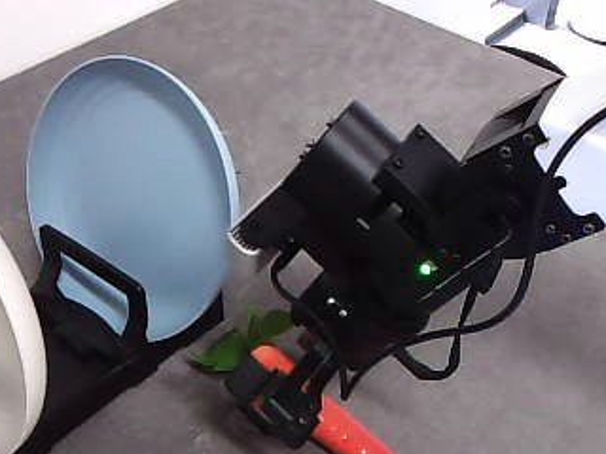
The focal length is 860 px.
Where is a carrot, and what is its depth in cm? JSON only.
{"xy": [341, 432], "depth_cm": 58.4}
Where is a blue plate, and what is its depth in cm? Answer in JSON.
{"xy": [131, 167], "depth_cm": 63.0}
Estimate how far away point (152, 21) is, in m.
0.99
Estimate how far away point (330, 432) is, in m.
0.58
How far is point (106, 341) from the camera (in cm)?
62.9
